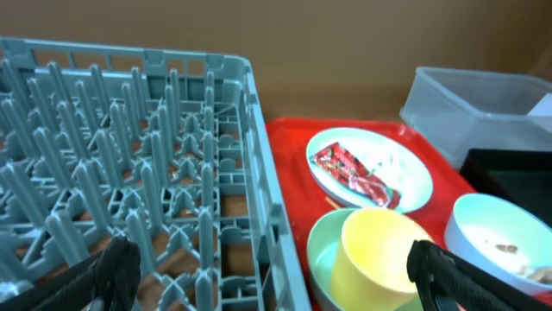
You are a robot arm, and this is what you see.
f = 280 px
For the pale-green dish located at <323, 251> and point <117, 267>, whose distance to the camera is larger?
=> the pale-green dish located at <323, 251>
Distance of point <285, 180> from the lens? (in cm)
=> 39.2 centimetres
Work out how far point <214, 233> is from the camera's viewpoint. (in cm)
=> 30.2 centimetres
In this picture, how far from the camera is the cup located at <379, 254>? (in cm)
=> 26.9 centimetres
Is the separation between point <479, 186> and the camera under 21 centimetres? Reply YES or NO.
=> NO
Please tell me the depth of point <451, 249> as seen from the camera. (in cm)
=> 32.5 centimetres
